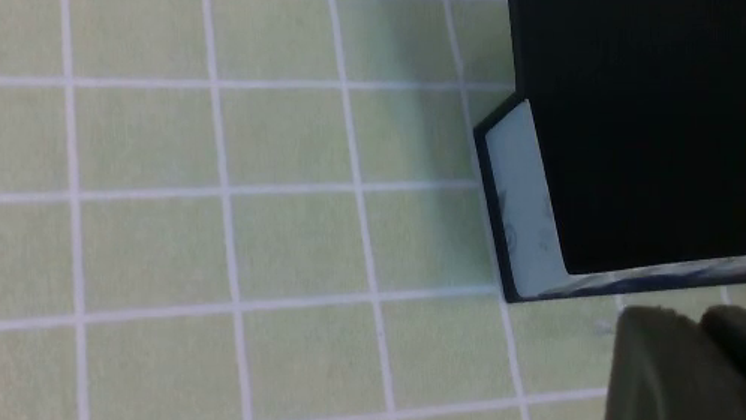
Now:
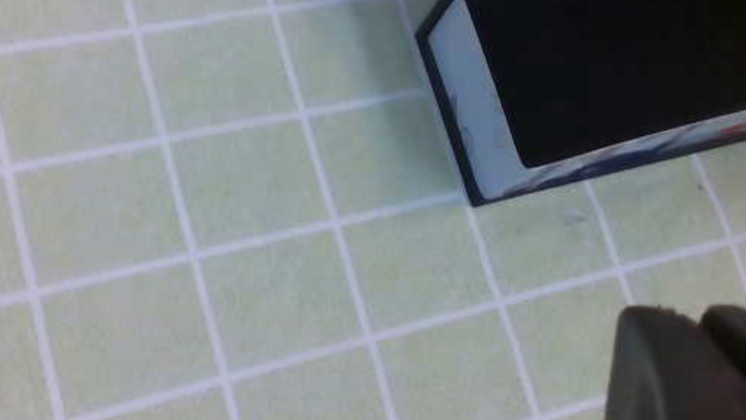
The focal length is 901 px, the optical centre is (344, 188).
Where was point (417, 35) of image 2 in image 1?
[475, 130]
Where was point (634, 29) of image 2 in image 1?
[685, 158]
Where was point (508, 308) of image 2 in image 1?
[529, 407]
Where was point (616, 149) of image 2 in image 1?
[654, 269]
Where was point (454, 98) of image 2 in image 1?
[503, 195]
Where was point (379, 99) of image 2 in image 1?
[432, 185]
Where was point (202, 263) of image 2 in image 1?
[244, 315]
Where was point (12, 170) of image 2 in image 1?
[79, 197]
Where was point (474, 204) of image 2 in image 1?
[508, 300]
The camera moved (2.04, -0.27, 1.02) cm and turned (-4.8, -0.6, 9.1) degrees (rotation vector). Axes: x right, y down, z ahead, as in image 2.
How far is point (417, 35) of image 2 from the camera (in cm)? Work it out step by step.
In image 1: (475, 130)
Lens distortion: small
With the camera's turn undone = (475, 130) rotated by (4.8, 0.6, -9.1) degrees = (469, 33)
Parallax in x = 469 - 417 = 52 px
Pixels from centre = 469 - 344 = 125 px
Depth = (focal length * move right - pixels from centre * move ahead) / parallax = (901 * 2.04 - 125 * 1.02) / 52 = (1838.04 - 127.5) / 52 = 1710.54 / 52 = 32.9 cm
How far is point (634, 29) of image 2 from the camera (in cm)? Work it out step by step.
In image 1: (685, 158)
Lens distortion: small
With the camera's turn undone = (685, 158) rotated by (4.8, 0.6, -9.1) degrees = (684, 27)
Parallax in x = 684 - 634 = 50 px
Pixels from centre = 684 - 344 = 340 px
Depth = (focal length * move right - pixels from centre * move ahead) / parallax = (901 * 2.04 - 340 * 1.02) / 50 = (1838.04 - 346.8) / 50 = 1491.24 / 50 = 29.8 cm
